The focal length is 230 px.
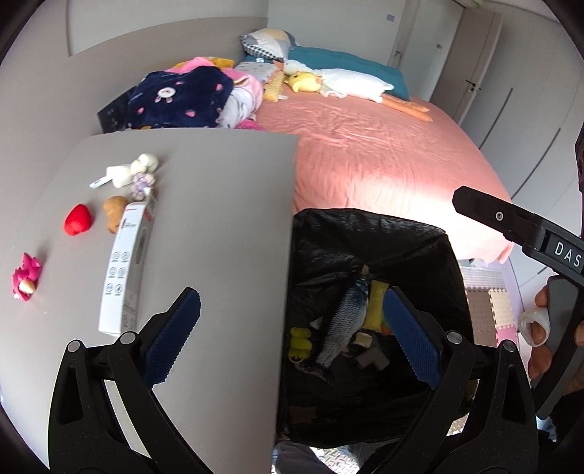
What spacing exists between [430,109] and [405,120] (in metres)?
0.66

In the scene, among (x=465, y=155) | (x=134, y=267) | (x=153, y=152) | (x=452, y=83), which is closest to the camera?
(x=134, y=267)

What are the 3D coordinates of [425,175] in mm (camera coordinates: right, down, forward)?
(590, -257, 861)

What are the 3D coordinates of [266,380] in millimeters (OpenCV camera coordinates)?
(-21, 121, 155)

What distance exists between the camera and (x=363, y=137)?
3.132ft

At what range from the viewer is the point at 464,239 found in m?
0.97

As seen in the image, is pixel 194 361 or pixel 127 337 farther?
pixel 194 361

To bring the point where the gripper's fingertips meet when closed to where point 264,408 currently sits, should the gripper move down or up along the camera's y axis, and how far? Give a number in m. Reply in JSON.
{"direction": "down", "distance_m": 0.108}

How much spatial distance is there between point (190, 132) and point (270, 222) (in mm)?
243

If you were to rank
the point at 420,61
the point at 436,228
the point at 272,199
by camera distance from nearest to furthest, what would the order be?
the point at 272,199 → the point at 436,228 → the point at 420,61

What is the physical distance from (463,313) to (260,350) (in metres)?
0.35

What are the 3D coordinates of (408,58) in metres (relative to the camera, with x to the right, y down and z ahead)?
(1.968, -2.980, 2.596)

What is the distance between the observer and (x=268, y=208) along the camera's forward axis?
10.16 inches

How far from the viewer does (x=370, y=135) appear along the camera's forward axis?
3.203ft

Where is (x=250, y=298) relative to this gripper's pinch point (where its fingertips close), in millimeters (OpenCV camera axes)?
(-38, 25, 65)

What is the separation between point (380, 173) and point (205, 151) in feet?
2.29

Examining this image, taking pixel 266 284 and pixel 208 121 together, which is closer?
pixel 266 284

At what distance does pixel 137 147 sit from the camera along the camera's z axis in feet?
0.99

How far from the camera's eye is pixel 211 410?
0.13 meters

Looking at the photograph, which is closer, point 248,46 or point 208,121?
point 208,121

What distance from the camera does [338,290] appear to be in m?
0.50

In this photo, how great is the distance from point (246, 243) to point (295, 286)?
287 mm

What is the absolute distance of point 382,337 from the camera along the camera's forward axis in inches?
17.28

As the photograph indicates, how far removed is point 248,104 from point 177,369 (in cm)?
80.0

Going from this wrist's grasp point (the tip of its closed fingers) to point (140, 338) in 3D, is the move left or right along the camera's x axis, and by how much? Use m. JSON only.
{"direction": "left", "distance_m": 0.057}

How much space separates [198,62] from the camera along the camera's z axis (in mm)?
434

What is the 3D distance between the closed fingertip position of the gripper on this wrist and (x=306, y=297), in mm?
374
